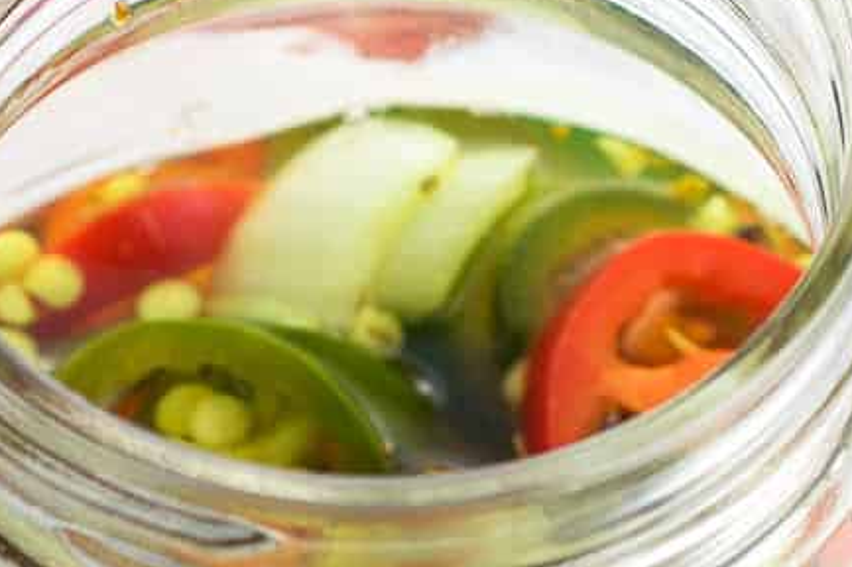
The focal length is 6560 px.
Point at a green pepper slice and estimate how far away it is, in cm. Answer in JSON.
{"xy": [254, 390], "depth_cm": 45.7}
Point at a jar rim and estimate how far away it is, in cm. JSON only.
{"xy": [357, 526], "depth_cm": 40.1}
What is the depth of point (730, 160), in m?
0.470
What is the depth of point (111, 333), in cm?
46.0
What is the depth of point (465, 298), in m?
0.467
